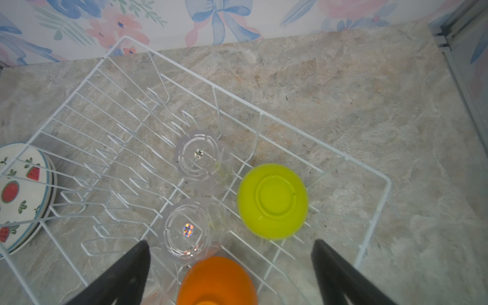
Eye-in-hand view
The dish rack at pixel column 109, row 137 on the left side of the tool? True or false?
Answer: True
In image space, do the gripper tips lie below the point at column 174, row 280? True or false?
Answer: False.
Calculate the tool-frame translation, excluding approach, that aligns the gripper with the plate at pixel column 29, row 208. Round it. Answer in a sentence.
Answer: To line the gripper up with the plate at pixel column 29, row 208 in its own frame, it should move 38 cm to the left and 15 cm down.
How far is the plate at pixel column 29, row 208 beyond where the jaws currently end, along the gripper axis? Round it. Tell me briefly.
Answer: Something like 19 cm.
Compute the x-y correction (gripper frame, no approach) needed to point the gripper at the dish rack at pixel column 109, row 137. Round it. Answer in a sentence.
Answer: It's 26 cm to the left and 5 cm down.
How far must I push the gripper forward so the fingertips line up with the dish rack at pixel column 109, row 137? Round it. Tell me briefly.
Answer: Approximately 29 cm.
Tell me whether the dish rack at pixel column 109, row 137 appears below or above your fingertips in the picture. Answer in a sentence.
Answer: In the picture, the dish rack at pixel column 109, row 137 is above the fingertips.
